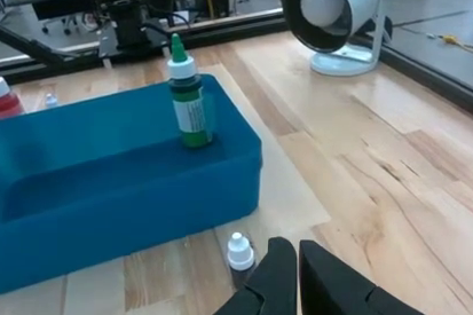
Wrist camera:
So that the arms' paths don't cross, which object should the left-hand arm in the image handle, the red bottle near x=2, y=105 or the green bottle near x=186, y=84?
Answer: the red bottle
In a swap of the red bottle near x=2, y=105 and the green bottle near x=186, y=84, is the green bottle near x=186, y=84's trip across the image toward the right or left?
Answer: left
